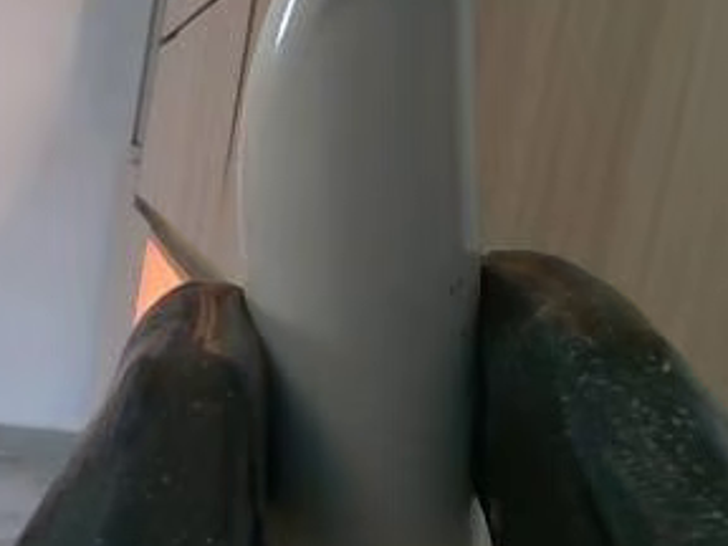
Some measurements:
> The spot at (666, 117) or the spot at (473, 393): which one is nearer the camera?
the spot at (473, 393)
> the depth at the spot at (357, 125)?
0.081 m
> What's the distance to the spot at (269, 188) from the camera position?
0.084 m
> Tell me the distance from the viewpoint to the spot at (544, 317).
0.078 m
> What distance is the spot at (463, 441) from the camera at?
0.089 m
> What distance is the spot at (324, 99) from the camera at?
0.080 m
